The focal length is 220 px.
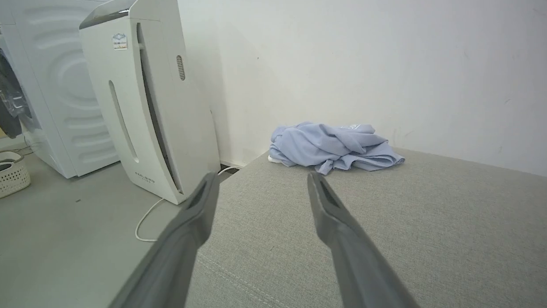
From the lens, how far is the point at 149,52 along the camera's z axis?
2.217ft

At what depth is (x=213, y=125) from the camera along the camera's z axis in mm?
1095

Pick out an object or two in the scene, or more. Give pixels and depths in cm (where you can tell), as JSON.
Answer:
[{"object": "white slotted basket", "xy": [7, 175]}, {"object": "washing machine", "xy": [55, 91], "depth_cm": 97.8}]

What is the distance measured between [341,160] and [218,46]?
30.90 inches

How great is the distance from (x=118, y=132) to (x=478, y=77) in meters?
1.249

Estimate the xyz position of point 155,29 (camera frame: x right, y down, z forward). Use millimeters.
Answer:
(-376, -398, 670)

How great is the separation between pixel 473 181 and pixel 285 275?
37.1 cm

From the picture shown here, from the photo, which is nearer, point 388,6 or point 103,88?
point 388,6

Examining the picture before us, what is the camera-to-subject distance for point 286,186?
0.403m

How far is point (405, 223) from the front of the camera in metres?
0.302

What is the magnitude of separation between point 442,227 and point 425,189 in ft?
0.283

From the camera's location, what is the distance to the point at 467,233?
0.911 ft

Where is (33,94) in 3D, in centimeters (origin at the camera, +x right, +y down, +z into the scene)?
(-108.4, -26.8, 91.4)

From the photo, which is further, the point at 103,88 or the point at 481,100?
the point at 103,88

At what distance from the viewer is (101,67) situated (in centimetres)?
77.1

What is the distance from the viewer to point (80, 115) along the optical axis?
3.558 ft

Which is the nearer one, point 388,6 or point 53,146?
point 388,6

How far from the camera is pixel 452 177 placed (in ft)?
1.298
